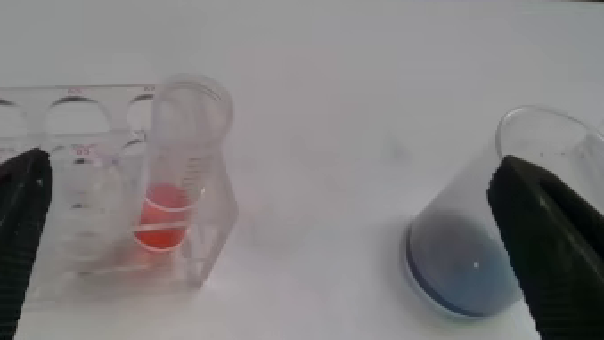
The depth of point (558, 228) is 4.1 in.
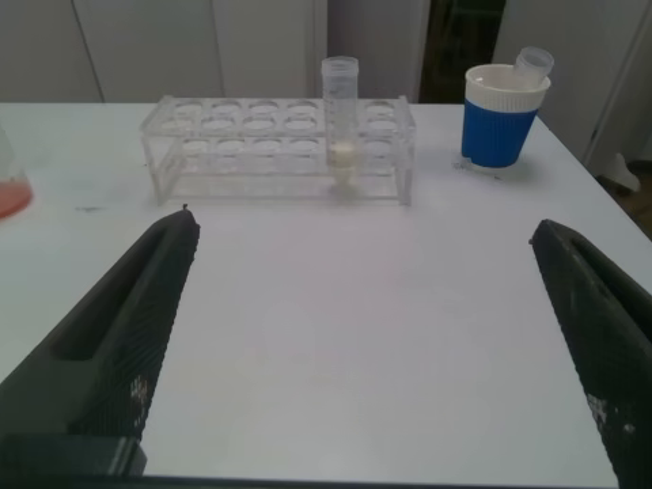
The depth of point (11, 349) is 11.2 in.
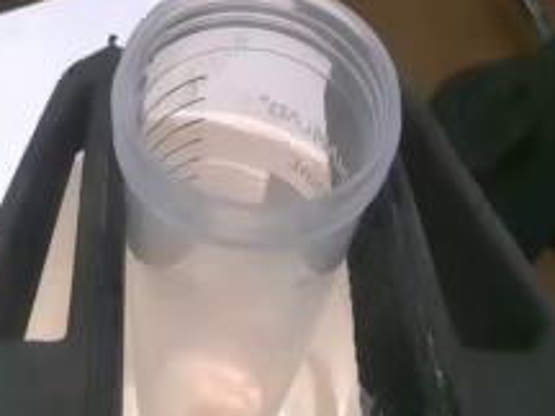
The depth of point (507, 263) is 3.6 in.
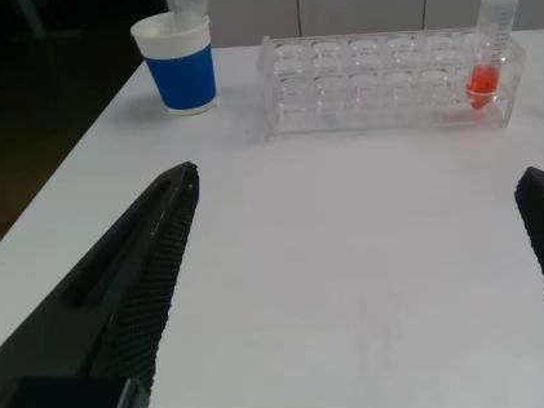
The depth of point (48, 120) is 86.2 in.
